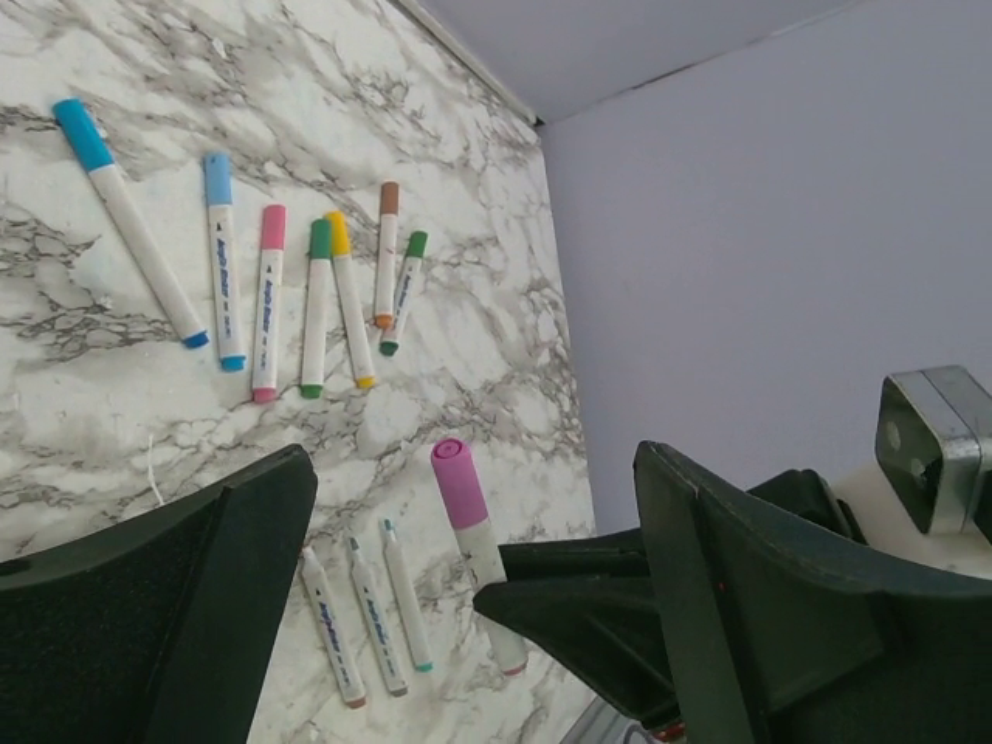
Operator: The gripper tips — how far from the pink-capped pen seen at (273,216), in millimetres?
Robot: Around 282 mm
Operator: Compute the depth of the teal cap seen at (419,239) in camera coordinates. (Unit: millimetres)
Robot: Around 506 mm
Operator: What's the horizontal offset of the teal cap seen at (419,239) from the tool tip in this view, in millimetres?
Robot: Left: 58 mm
